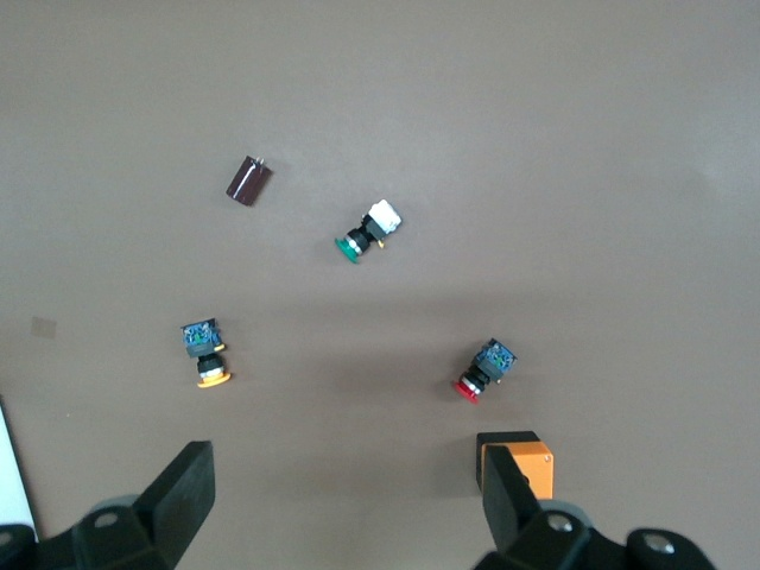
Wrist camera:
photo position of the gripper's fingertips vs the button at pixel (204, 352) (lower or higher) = lower
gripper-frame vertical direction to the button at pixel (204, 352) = down
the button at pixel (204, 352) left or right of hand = left
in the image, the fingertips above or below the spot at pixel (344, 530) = above
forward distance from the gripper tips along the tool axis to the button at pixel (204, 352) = 37.8 centimetres
